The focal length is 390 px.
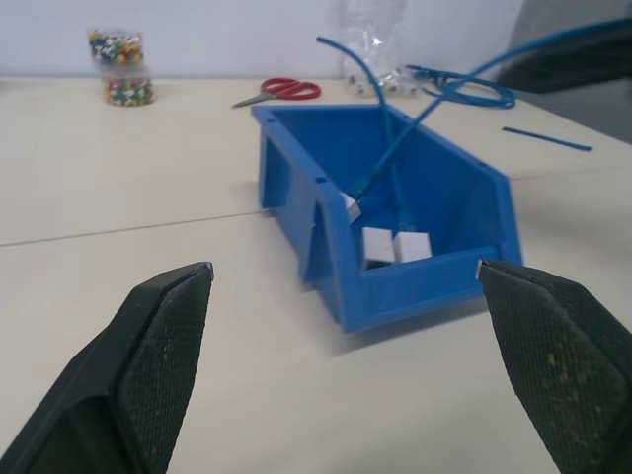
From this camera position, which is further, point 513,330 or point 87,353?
point 513,330

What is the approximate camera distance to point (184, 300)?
8.3 cm

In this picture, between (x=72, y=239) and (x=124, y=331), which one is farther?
(x=72, y=239)

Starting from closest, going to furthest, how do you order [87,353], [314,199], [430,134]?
[87,353]
[314,199]
[430,134]

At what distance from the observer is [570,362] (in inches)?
2.63

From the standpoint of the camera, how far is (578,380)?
6.5cm

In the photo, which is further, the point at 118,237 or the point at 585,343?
the point at 118,237

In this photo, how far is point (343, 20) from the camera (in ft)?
2.12

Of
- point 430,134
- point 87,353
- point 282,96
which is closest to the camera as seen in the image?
point 87,353

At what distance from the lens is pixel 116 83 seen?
1.526 ft

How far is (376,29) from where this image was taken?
678 mm

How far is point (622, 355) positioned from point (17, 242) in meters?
0.31

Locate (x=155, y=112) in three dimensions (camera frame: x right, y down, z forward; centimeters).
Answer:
(-19.6, -15.5, 47.5)

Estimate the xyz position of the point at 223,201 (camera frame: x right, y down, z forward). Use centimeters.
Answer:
(-7.6, -3.0, 32.4)

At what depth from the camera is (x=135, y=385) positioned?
0.200 ft

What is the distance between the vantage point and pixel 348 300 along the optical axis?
200 mm

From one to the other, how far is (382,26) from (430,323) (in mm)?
616

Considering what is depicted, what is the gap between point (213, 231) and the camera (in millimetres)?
289

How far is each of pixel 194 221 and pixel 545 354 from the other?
0.27 metres

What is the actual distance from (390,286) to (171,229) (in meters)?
0.17

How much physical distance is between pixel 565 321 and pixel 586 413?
0.01 m

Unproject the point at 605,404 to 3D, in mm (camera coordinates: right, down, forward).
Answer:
(45, 26, 60)

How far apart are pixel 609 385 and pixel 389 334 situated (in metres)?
0.17
